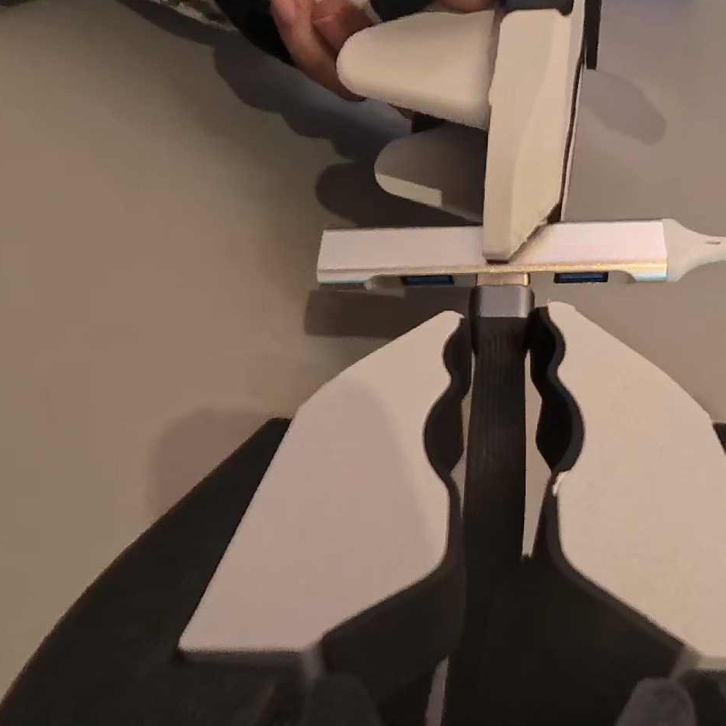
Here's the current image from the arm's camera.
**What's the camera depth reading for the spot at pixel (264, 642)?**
2.7 in

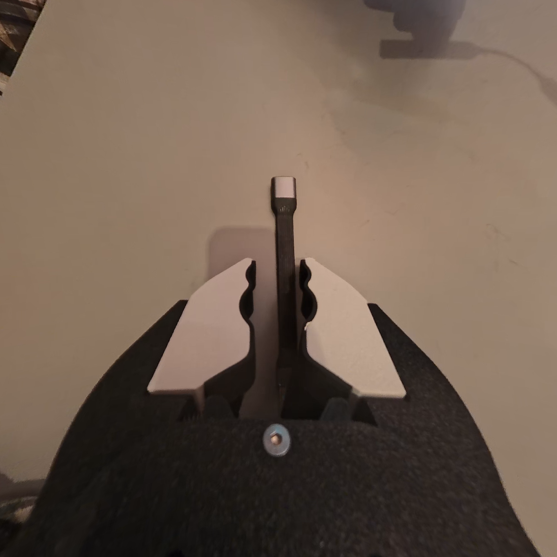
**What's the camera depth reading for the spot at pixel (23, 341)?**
5.1 in

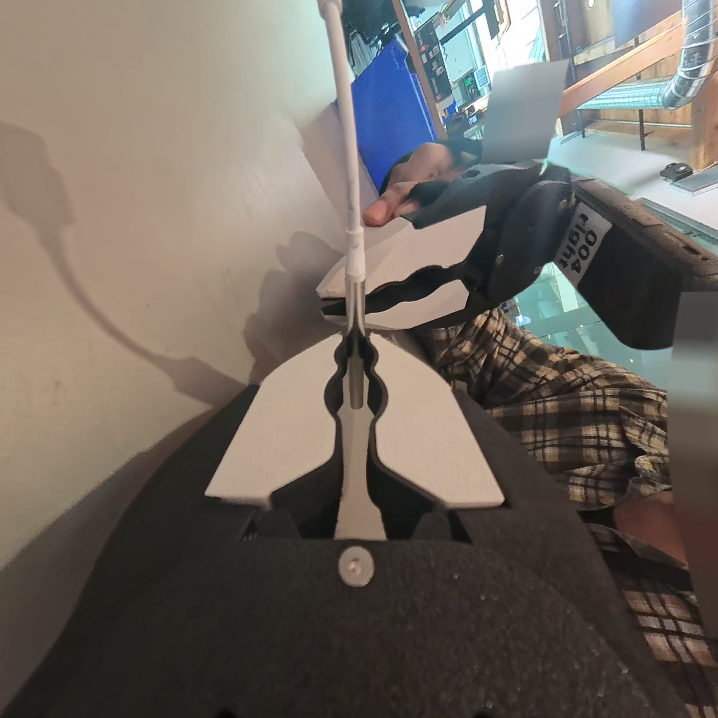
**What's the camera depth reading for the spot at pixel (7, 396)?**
3.3 in

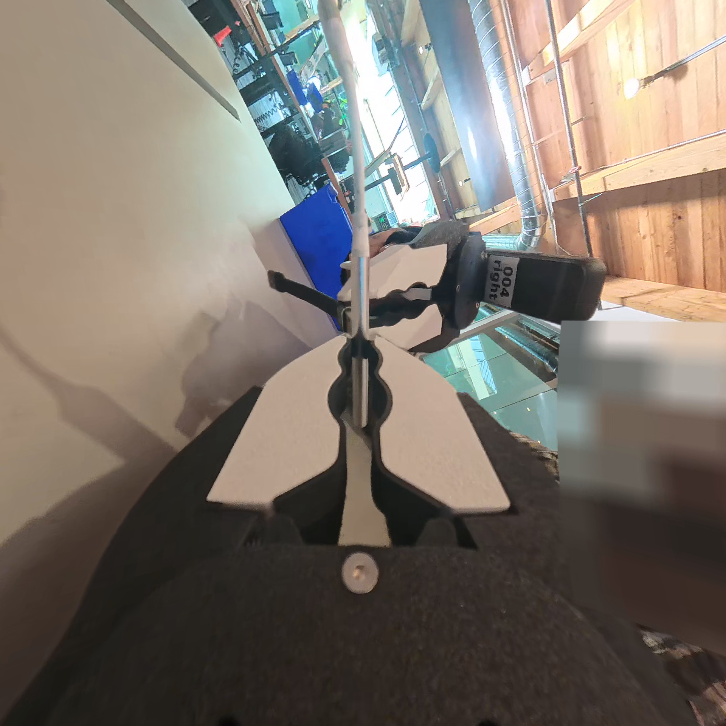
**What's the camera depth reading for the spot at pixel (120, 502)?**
4.4 in

